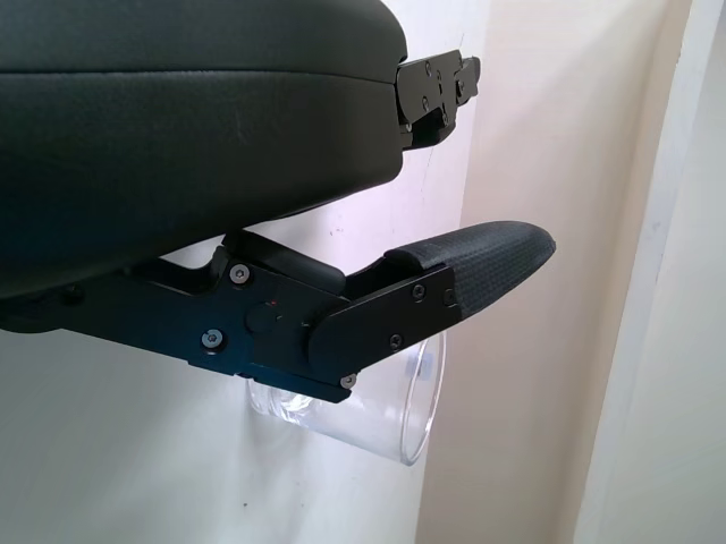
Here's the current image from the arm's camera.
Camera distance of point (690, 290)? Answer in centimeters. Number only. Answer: 54.1
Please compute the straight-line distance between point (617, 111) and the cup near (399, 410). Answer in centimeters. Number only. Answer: 52.0
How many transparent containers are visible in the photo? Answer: There is one transparent container visible.
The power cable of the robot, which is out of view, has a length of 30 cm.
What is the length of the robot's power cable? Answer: The length of the robot's power cable is 30 cm.
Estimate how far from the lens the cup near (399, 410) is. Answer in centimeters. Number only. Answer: 19.9
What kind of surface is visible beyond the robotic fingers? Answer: A plain, pale surface.
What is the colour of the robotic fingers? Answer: The robotic fingers are black.
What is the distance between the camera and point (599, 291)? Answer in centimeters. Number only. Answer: 56.2
